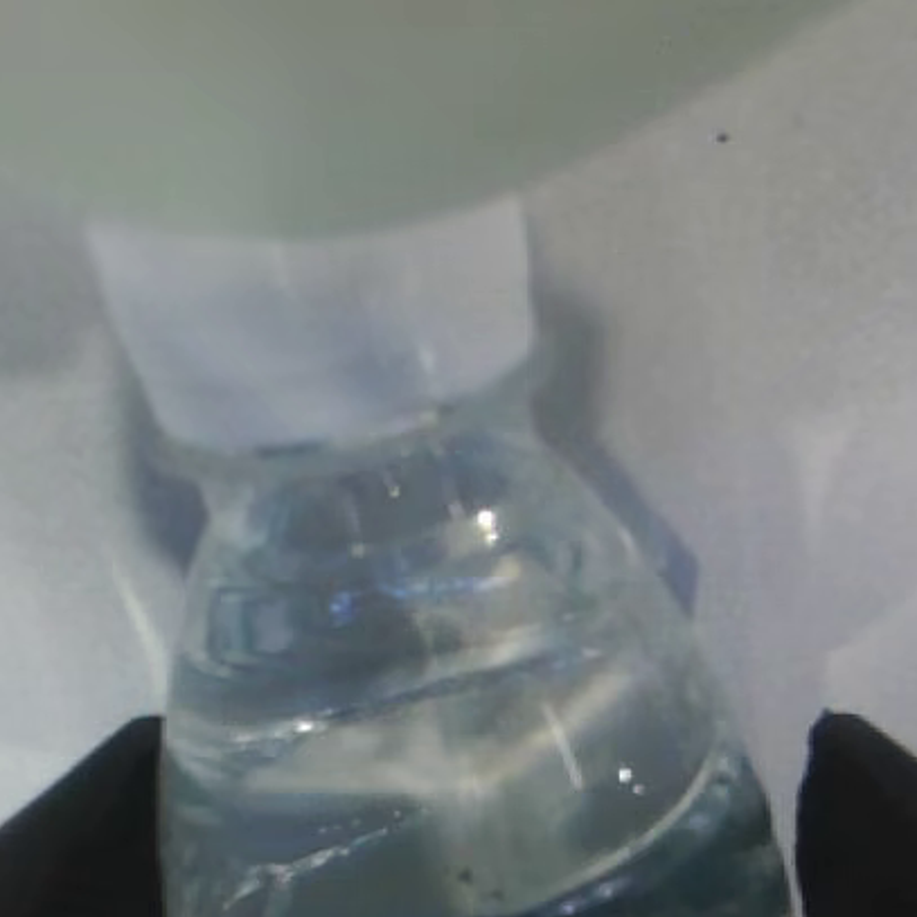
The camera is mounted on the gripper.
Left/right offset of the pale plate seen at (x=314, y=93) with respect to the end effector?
Best guess: 0.018 m to the left.
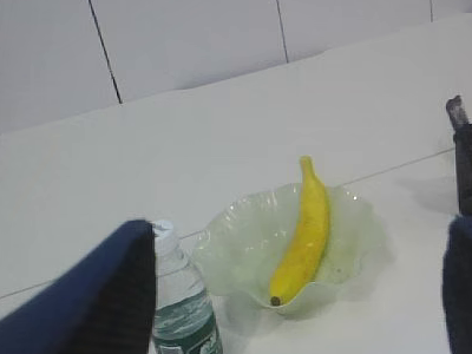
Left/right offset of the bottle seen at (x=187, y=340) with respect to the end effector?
Best guess: 0.092 m to the left.
